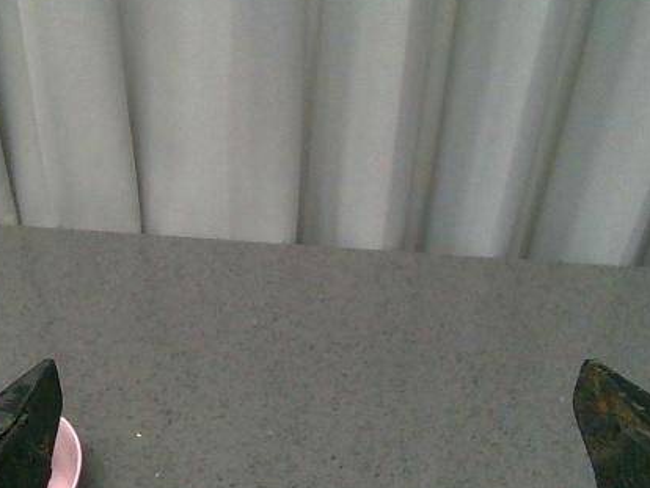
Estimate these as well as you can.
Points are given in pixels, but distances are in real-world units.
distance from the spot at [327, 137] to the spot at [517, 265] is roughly 243 mm
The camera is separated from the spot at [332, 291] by 623 mm.
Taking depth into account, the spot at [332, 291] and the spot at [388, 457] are 203 mm apart.
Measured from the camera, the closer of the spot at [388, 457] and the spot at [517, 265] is the spot at [388, 457].
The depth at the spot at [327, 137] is 651 mm.
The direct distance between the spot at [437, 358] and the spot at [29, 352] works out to 351 mm.
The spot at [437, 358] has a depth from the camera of 548 mm.
